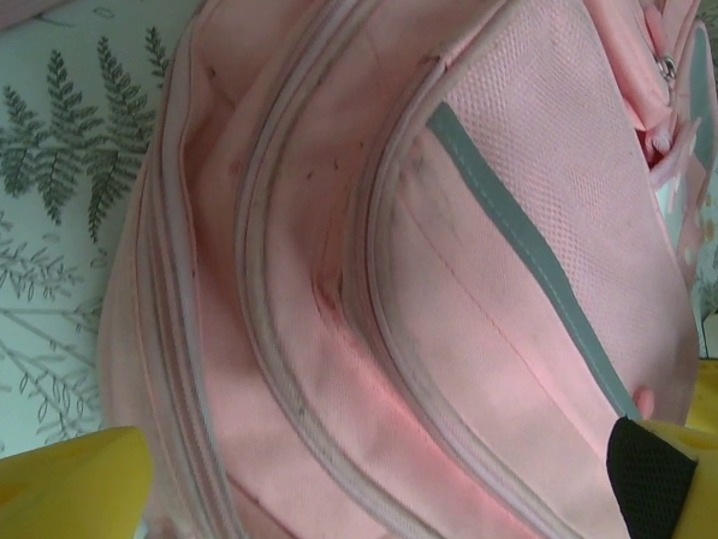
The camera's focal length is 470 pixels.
| depth at pixel column 429, row 301 (cm) | 12.9 |
| pixel column 634, row 513 camera depth (cm) | 8.4 |
| measured distance pixel column 53, row 131 to pixel column 641, row 117 (cm) | 23.5 |
| depth order pixel column 641, row 117 vs pixel column 381, row 43 - farther | pixel column 641, row 117 |
| shallower of pixel column 53, row 131 and pixel column 638, row 132 | pixel column 53, row 131 |
| depth to pixel column 654, row 154 (cm) | 21.4 |
